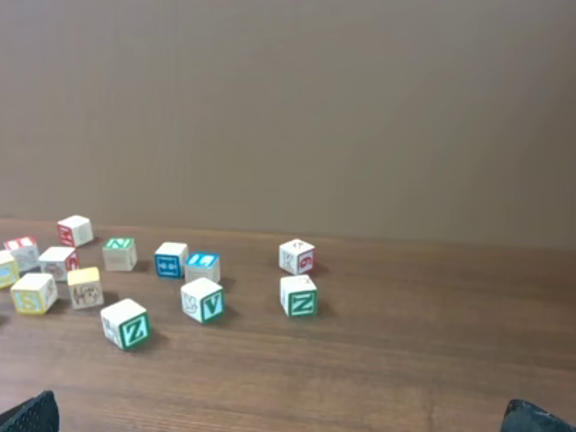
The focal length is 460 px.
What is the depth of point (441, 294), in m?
0.501
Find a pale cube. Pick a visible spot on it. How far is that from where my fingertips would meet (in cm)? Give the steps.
Where the fingertips would meet: pixel (278, 421), depth ≈ 9.5 cm
Pale cube: pixel (124, 316), depth ≈ 40.5 cm
Forward = object depth - fingertip depth = 40.5 - 9.5 = 31.0 cm
Right of the fingertips ≈ -13.6 cm
Down from the fingertips ≈ 2.1 cm
Distance = √(forward² + right² + down²) = √(31.0² + (-13.6)² + 2.1²) = 33.9 cm
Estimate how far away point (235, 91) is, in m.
0.569
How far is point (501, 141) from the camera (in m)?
0.555
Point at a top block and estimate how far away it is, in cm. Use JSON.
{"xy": [75, 228], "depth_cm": 59.3}
